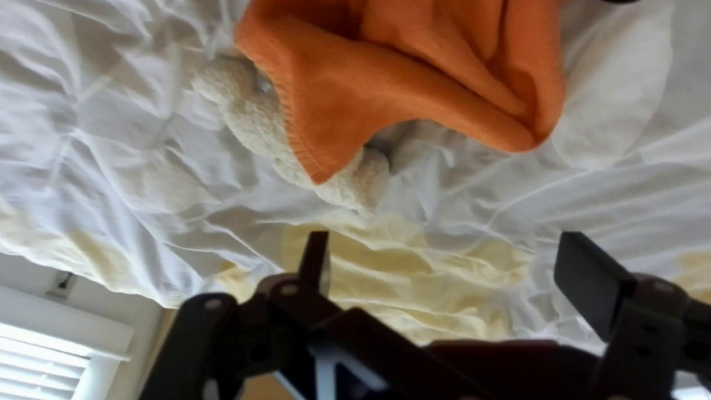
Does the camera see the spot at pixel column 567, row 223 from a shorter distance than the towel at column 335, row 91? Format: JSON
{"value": false}

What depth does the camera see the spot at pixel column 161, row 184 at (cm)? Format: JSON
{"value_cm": 43.4}

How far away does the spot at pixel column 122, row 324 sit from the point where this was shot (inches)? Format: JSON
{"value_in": 70.7}

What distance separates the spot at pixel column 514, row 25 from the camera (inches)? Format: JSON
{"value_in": 11.0}

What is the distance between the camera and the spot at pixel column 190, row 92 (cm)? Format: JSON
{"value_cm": 35.9}

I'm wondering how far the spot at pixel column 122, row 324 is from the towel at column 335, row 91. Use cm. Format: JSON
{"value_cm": 189.3}

